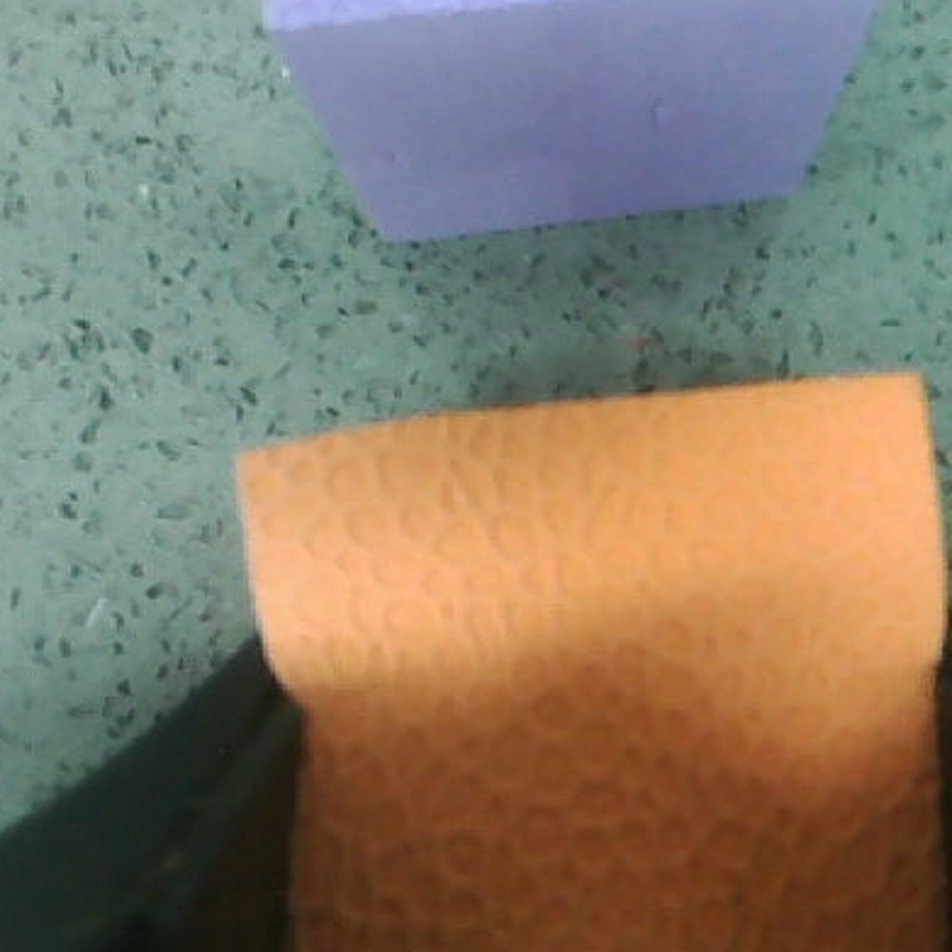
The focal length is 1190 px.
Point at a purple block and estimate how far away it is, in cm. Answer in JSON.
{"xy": [517, 49], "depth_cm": 12.0}
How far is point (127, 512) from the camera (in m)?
0.16
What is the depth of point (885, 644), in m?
0.10
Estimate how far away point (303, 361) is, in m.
0.17
